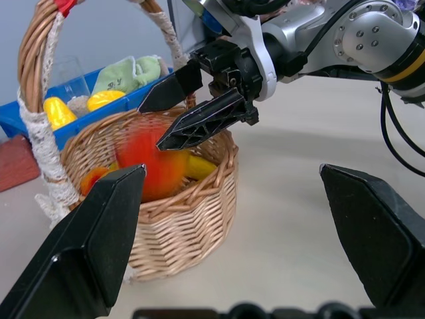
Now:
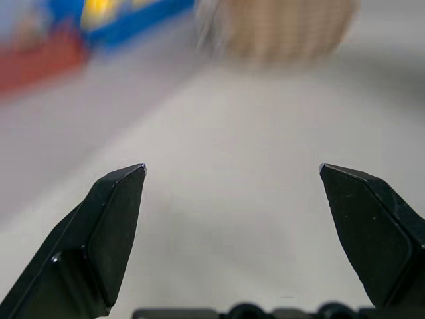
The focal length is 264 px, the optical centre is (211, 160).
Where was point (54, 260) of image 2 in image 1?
on the gripper
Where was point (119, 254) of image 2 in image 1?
on the gripper
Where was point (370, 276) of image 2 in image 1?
on the gripper
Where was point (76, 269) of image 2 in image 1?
on the gripper
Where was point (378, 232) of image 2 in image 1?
on the gripper
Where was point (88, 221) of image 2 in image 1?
on the gripper
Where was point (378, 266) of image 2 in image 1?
on the gripper
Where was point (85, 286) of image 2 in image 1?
on the gripper
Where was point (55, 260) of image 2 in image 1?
on the gripper
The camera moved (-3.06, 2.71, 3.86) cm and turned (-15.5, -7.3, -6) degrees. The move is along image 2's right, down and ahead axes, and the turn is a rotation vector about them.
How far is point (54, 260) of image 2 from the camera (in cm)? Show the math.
Match in image 1: it moves with the camera, so can't triangulate
Depth ≈ 5.7 cm
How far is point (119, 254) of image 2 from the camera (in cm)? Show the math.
Match in image 1: it moves with the camera, so can't triangulate
Depth ≈ 7.4 cm
